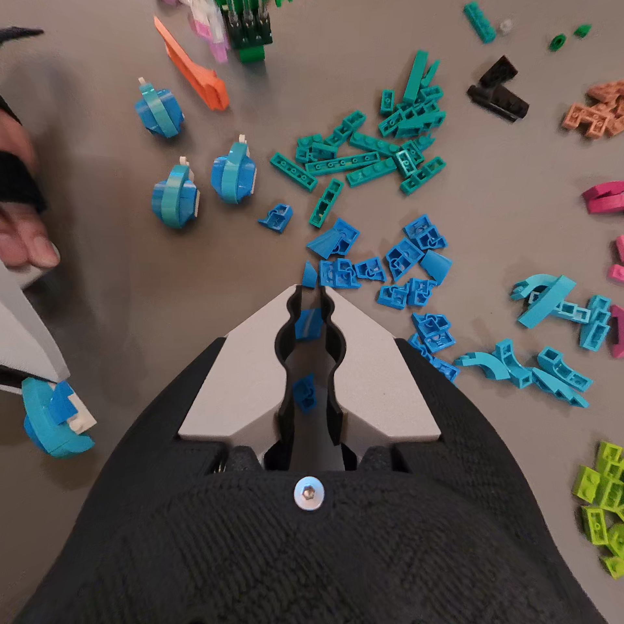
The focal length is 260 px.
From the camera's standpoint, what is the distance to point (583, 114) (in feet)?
0.56

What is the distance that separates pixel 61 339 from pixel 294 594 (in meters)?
0.18

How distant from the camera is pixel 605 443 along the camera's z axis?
5.54 inches

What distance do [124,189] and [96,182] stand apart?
0.02 meters

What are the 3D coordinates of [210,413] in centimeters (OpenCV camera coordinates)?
(-2.7, 2.7, 7.0)

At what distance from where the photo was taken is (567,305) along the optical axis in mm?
151

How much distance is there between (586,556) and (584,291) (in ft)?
0.47

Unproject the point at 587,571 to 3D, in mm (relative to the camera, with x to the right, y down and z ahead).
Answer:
(141, 133, 134)

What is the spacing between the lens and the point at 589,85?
18.1cm

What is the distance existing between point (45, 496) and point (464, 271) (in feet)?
0.86

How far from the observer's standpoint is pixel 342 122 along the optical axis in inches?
6.59

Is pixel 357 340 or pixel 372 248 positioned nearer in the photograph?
pixel 357 340

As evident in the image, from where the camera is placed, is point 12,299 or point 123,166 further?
point 123,166

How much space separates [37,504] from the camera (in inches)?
5.33

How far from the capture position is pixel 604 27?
189 mm

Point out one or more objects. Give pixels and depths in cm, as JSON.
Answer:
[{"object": "orange brick separator", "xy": [196, 74], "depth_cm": 15.9}, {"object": "green flower build", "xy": [248, 37], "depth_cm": 14.8}]

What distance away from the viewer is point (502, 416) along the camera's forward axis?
146mm

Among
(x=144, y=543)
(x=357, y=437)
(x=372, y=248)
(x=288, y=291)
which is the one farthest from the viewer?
(x=372, y=248)
